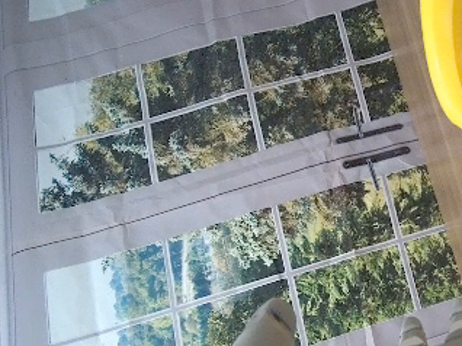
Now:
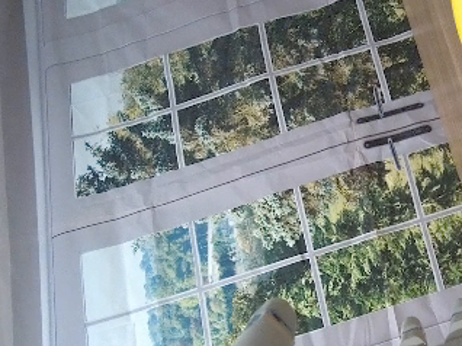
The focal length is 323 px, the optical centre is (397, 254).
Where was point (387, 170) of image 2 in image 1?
[366, 191]
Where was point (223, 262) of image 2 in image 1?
[198, 281]
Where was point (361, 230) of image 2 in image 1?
[339, 250]
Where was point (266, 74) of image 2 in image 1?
[244, 90]
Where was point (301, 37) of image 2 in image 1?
[280, 53]
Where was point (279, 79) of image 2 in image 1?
[258, 95]
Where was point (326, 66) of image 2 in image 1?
[305, 83]
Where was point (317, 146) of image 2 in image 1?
[296, 164]
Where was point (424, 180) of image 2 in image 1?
[403, 201]
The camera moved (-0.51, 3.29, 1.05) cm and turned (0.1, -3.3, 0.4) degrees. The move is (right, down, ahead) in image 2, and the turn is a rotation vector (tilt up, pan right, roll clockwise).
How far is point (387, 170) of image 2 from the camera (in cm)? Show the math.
In image 1: (366, 191)
Lens distortion: small, but non-square pixels can throw off triangulation
Estimated depth ≈ 56.9 cm
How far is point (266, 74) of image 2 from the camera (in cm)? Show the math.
In image 1: (244, 90)
Lens distortion: small, but non-square pixels can throw off triangulation
Estimated depth ≈ 61.4 cm
